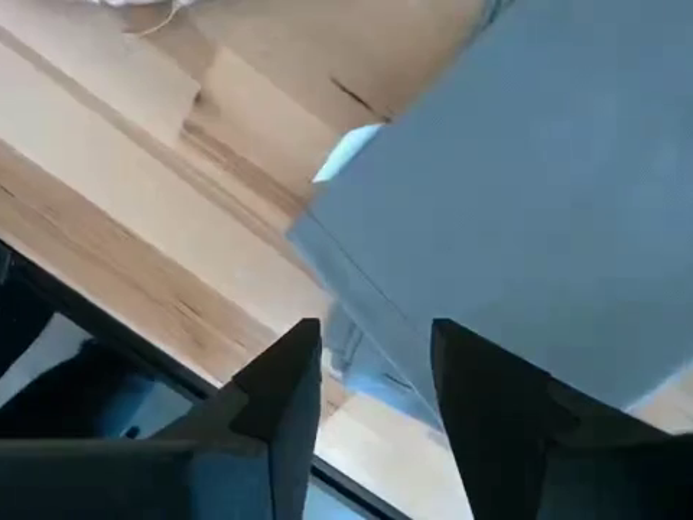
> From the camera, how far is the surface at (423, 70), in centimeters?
~14.2 centimetres
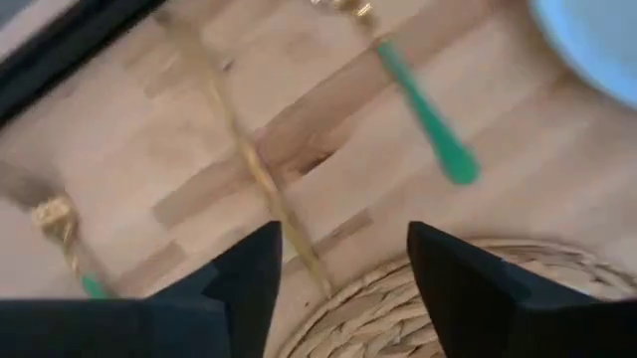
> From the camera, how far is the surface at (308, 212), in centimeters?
~22.8 centimetres
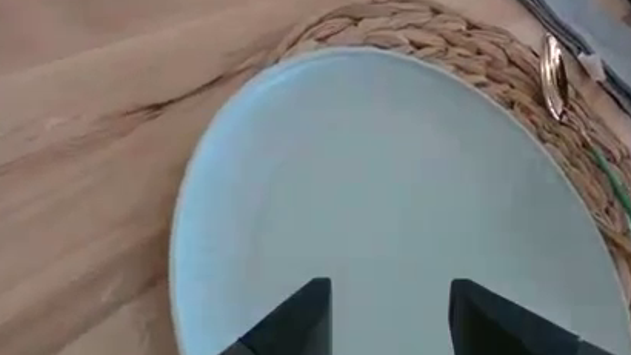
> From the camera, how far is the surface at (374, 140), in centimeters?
~26.8 centimetres
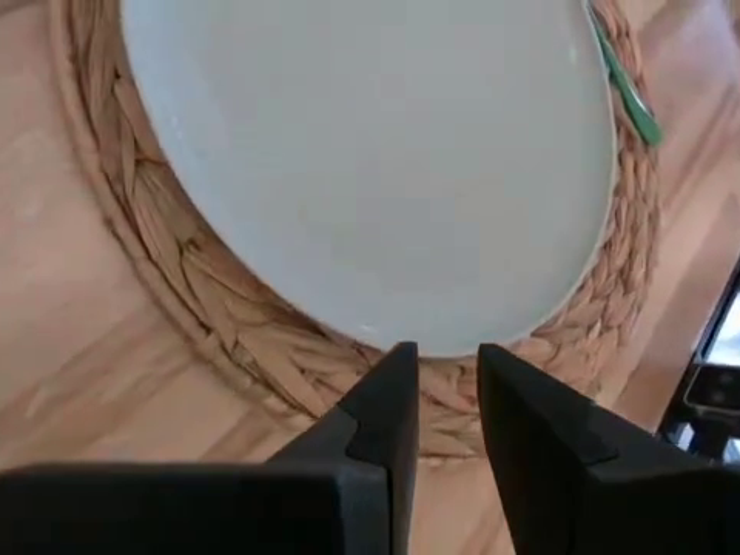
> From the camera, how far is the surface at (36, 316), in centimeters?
~17.4 centimetres
